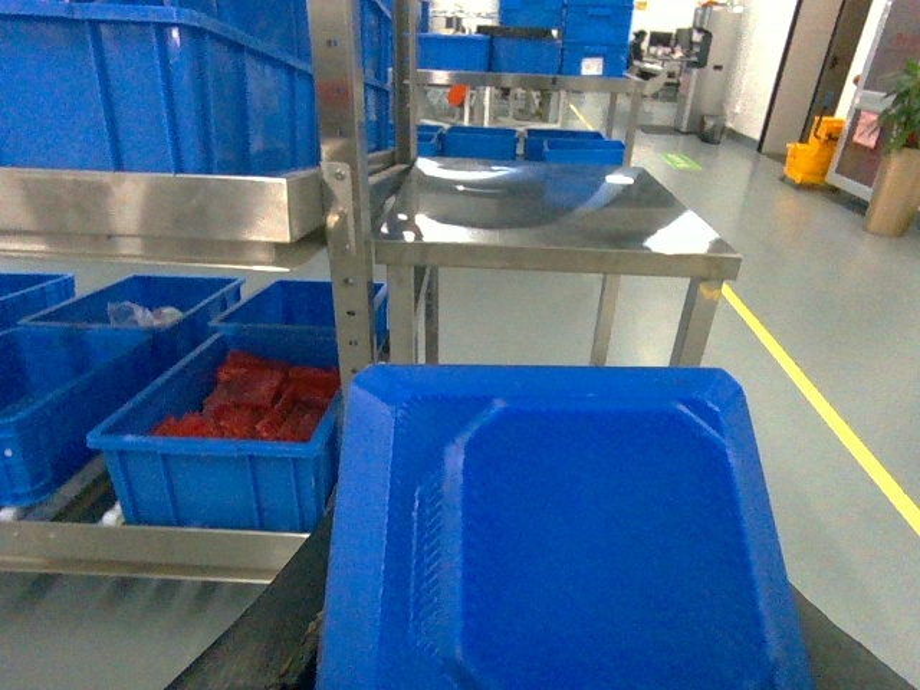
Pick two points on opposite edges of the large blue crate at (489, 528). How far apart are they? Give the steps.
Physical size ≈ 4.8 cm
Endpoints: (334, 528), (774, 528)
Size in the image = 774 - 334 = 440 px
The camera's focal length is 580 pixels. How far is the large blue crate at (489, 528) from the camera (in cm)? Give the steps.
Distance from the camera = focal length * physical size / size in the image = 580 * 4.8 / 440 = 6.3 cm
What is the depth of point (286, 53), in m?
0.825
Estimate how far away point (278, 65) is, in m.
0.806
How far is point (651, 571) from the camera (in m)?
0.063
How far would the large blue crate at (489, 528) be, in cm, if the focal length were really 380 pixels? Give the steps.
Distance from the camera = focal length * physical size / size in the image = 380 * 4.8 / 440 = 4.1 cm
